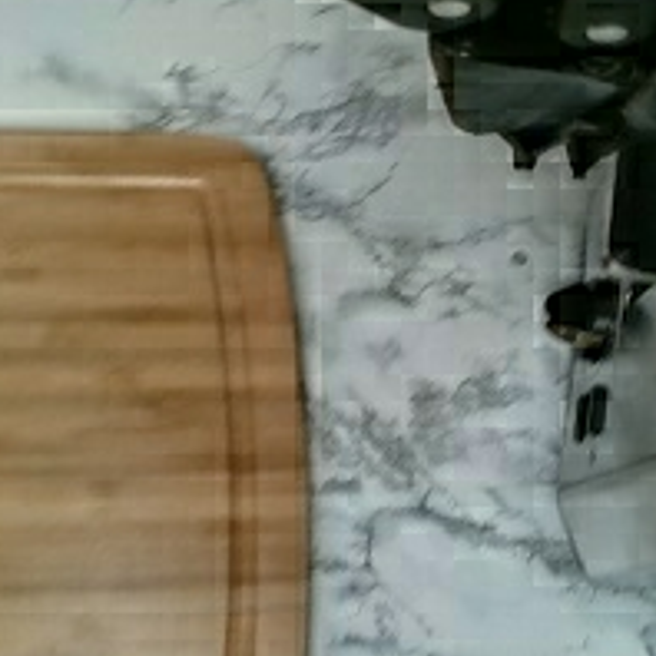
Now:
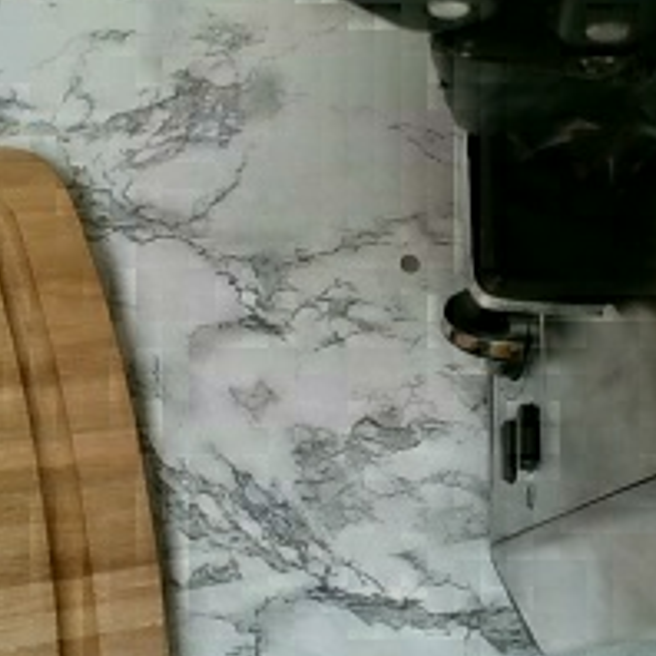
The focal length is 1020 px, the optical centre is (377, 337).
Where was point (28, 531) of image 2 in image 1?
[214, 435]
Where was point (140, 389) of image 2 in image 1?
[300, 336]
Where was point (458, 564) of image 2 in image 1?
[529, 503]
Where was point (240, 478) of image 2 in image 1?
[367, 415]
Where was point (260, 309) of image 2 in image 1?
[397, 282]
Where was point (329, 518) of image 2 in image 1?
[433, 454]
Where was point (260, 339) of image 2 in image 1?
[394, 306]
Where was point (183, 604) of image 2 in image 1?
[316, 505]
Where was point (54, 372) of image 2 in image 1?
[242, 317]
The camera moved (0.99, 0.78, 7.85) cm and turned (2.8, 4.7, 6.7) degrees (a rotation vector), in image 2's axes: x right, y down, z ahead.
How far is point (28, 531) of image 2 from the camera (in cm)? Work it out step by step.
Match in image 1: (214, 435)
Lens distortion: small
With the camera's turn undone = (214, 435) rotated by (-2.8, -4.7, -6.7) degrees = (142, 511)
Shift in x = 142 - 28 = 114 px
Pixels from centre = 142 - 377 = -235 px
Depth = (focal length * move right - pixels from centre * move ahead) / shift = (1020 * 0.99 - (-235) * 7.85) / 114 = (1009.8 - (-1844.75)) / 114 = 2854.55 / 114 = 25.0 cm
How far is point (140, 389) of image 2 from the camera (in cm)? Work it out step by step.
Match in image 1: (300, 336)
Lens distortion: small
With the camera's turn undone = (300, 336) rotated by (-2.8, -4.7, -6.7) degrees = (218, 400)
Shift in x = 218 - 140 = 78 px
Pixels from centre = 218 - 377 = -159 px
Depth = (focal length * move right - pixels from centre * move ahead) / shift = (1020 * 0.99 - (-159) * 7.85) / 78 = (1009.8 - (-1248.15)) / 78 = 2257.95 / 78 = 28.9 cm
